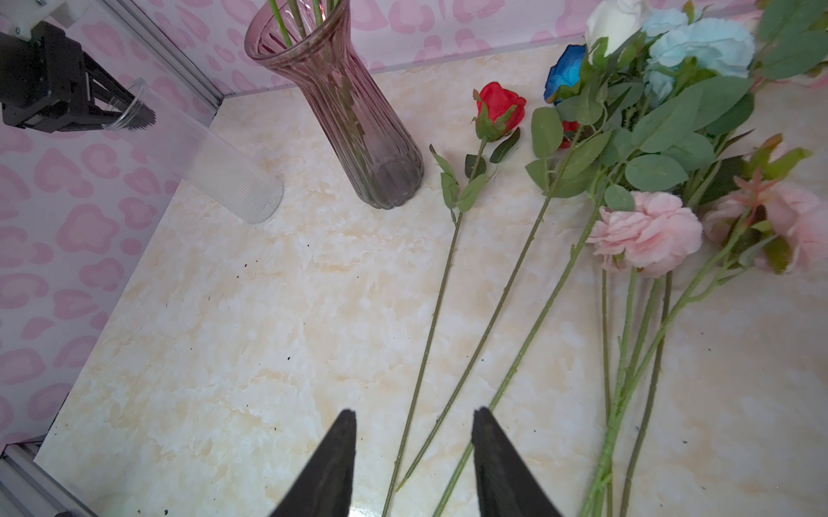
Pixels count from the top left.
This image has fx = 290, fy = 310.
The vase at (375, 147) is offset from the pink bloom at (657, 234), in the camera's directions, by 24 cm left, 9 cm up and 8 cm forward.
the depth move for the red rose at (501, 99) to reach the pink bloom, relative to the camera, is closer
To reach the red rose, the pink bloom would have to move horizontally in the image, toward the left.
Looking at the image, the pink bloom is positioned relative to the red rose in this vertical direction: down.
